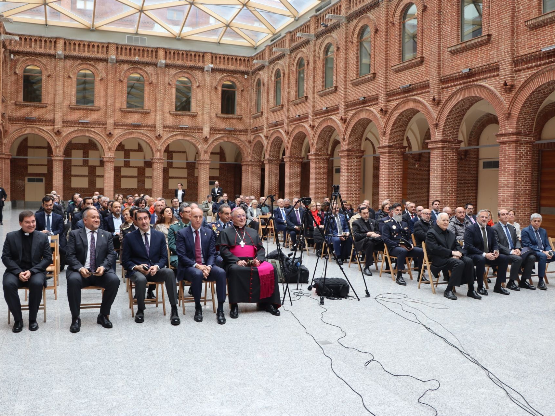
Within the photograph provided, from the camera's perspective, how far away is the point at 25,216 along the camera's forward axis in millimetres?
5809

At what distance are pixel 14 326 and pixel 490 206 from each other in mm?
17593

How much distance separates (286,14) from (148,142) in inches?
399

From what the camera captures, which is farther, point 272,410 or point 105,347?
point 105,347

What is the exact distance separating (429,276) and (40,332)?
6.43 m

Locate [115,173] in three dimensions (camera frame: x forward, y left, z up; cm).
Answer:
(3102, 1027, 218)

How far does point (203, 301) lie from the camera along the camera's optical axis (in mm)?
7296

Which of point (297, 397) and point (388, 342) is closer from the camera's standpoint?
point (297, 397)

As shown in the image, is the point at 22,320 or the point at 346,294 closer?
the point at 22,320

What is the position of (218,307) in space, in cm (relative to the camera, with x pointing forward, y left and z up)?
(625, 75, -127)

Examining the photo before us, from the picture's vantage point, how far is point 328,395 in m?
4.06

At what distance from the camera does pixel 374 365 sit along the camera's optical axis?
187 inches

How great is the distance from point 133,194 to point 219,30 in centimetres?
1166

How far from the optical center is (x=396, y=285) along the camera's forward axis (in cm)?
886

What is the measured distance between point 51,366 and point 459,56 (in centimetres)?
1351

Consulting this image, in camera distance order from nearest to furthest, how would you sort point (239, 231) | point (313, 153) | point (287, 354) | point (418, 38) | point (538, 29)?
point (287, 354)
point (239, 231)
point (538, 29)
point (418, 38)
point (313, 153)

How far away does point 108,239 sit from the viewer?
6.31 metres

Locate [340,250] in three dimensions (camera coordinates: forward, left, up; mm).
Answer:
(11163, -1420, -954)

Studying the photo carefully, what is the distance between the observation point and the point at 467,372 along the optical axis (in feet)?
15.2

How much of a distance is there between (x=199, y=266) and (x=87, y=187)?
26585 mm

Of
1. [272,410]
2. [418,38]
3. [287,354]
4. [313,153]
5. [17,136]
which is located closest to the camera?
[272,410]

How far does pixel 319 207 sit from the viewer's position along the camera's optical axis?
15553 millimetres

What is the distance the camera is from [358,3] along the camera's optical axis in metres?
18.4
